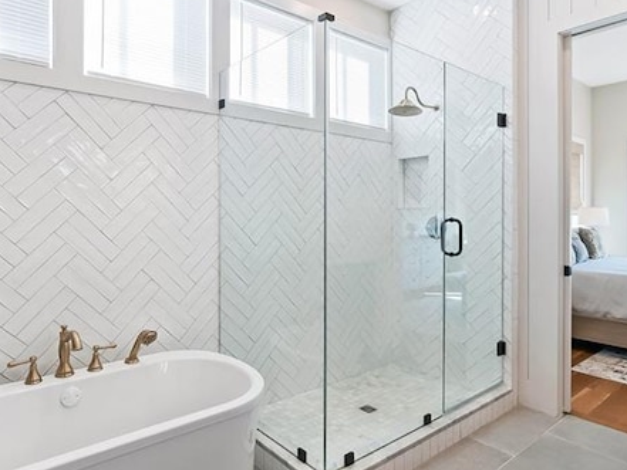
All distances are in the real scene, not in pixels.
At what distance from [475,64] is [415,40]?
0.59 meters

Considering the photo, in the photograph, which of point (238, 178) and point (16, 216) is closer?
point (16, 216)

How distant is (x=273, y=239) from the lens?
106 inches

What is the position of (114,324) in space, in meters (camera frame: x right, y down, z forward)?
(-1.04, 0.47, 2.22)

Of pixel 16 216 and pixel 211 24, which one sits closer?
pixel 16 216

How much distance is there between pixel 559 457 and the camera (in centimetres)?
239

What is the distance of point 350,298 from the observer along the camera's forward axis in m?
2.95

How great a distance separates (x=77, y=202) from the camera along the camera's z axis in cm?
210

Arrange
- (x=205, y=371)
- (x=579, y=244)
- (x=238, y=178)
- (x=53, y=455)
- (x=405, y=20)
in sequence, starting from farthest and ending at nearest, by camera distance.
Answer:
(x=579, y=244) → (x=405, y=20) → (x=238, y=178) → (x=205, y=371) → (x=53, y=455)

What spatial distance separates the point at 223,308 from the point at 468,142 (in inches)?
78.2

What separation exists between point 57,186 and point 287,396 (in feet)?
5.99

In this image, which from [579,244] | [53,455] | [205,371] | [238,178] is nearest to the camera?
[53,455]

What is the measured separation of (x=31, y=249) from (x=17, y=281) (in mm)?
159

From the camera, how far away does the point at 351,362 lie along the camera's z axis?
3.01 meters

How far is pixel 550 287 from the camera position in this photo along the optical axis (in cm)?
287

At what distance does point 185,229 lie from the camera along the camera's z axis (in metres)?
2.49

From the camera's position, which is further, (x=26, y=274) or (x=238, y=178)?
(x=238, y=178)

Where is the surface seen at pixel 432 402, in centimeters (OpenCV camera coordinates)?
(73, 104, 274)

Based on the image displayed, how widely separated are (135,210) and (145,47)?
918 mm

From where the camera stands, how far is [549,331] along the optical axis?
2.90 m

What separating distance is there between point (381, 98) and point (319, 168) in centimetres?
114

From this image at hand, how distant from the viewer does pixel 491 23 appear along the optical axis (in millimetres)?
3039

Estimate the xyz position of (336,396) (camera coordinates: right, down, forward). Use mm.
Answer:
(138, 1022, 2764)
